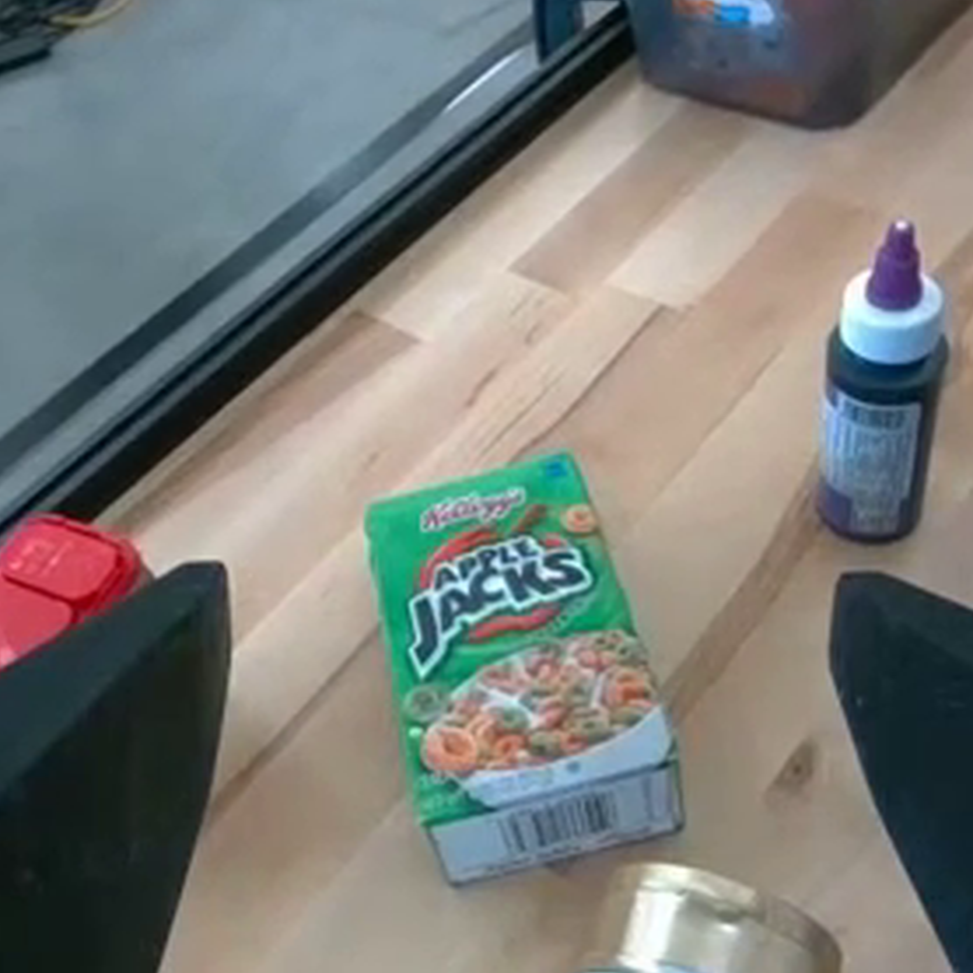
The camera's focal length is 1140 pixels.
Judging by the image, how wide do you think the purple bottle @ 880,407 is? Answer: 3.3 centimetres
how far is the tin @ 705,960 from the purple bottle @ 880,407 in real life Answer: 16.7 centimetres
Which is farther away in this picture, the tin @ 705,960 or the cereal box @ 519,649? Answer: The cereal box
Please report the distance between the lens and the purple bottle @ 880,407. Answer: 33.5 centimetres
